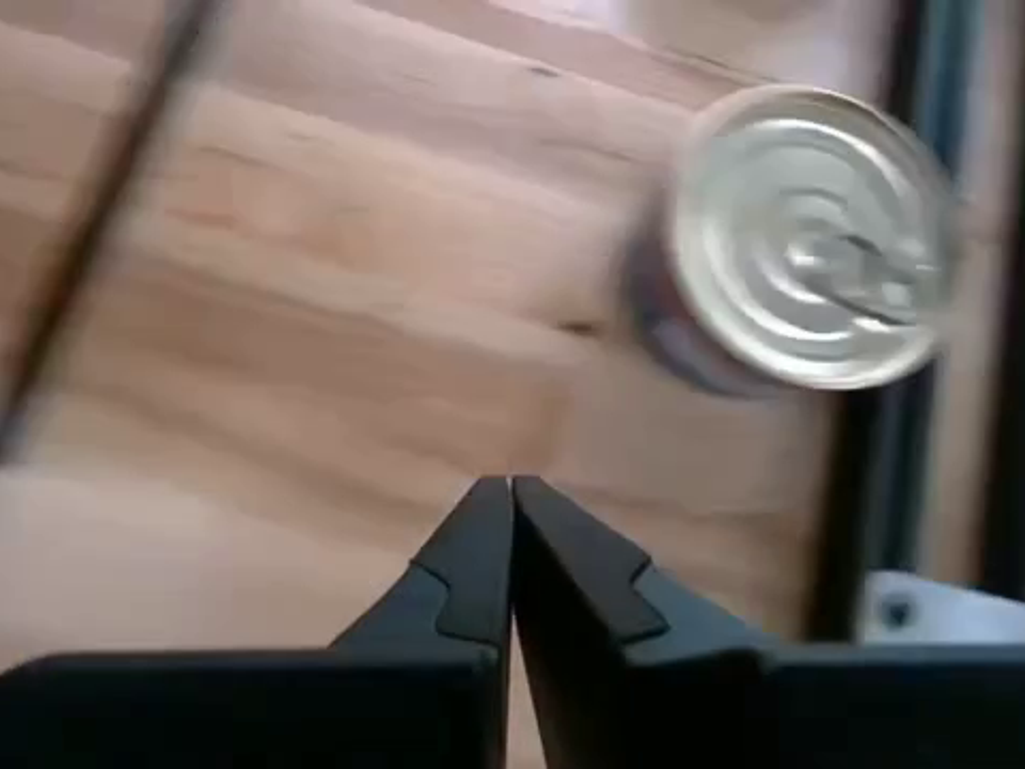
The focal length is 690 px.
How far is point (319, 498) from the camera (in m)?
0.208
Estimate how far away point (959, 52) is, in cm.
25.1
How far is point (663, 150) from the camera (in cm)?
24.2
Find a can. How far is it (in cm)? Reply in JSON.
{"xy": [795, 242], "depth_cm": 20.0}
